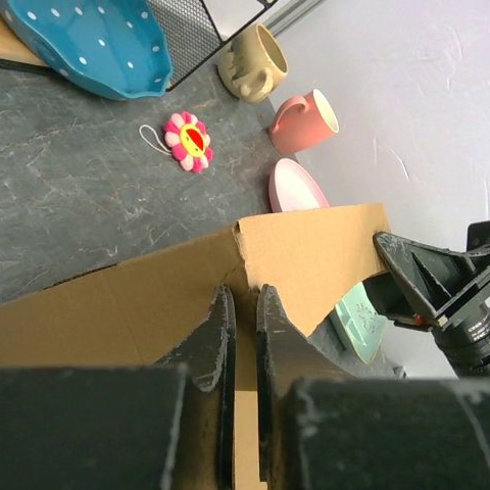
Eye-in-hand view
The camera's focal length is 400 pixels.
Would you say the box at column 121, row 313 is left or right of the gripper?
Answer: I'd say left.
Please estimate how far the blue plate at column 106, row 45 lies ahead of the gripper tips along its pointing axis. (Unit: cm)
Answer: About 32 cm.
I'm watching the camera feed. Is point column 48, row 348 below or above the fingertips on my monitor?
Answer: In the photo, point column 48, row 348 is below the fingertips.
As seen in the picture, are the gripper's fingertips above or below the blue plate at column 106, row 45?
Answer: In the picture, the gripper's fingertips are below the blue plate at column 106, row 45.
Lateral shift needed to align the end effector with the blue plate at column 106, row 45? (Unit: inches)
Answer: It comes to 6 in left.
